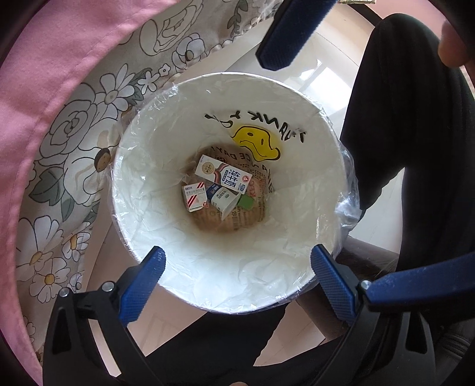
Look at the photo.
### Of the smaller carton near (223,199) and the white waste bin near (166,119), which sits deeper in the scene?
The smaller carton.

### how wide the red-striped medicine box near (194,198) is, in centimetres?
~4.9 centimetres.

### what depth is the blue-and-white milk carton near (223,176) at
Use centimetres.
~39.8 centimetres.

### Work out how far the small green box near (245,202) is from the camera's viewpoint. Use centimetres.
~41.7 centimetres.

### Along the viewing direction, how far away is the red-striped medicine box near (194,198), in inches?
~14.9 inches.

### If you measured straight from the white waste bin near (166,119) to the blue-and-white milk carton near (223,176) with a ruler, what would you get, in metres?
~0.232 metres.

